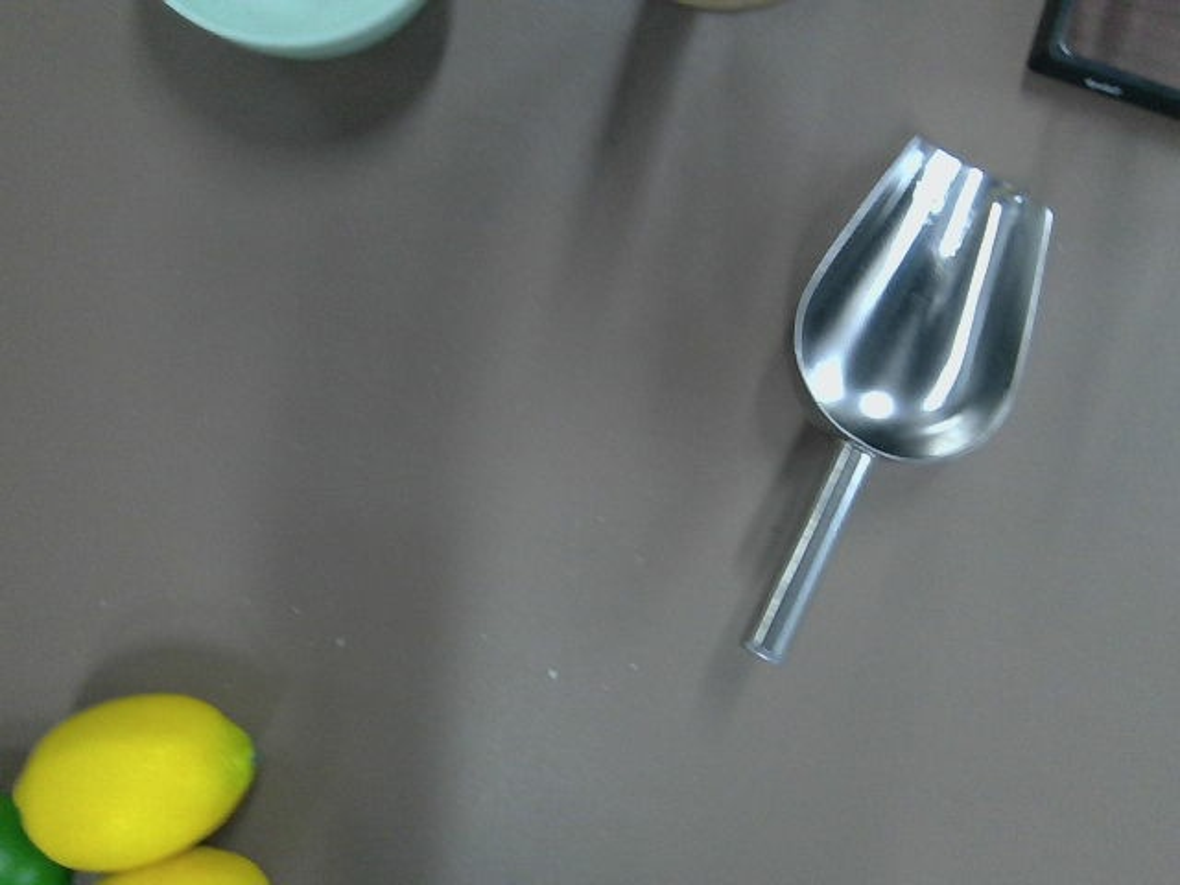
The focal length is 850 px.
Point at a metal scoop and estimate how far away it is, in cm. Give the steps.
Pixel: (919, 299)
Opposite edges: (806, 388), (983, 441)
Size in pixels = √((983 - 806)² + (441 - 388)²) = 185 px
Real size ≈ 7.6 cm
Distance from the camera = focal length · real size / size in pixels = 850 · 7.6 / 185 = 34.9 cm
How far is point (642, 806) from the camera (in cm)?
39.4
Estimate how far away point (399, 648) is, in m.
0.39
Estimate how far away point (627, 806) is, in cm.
39.3
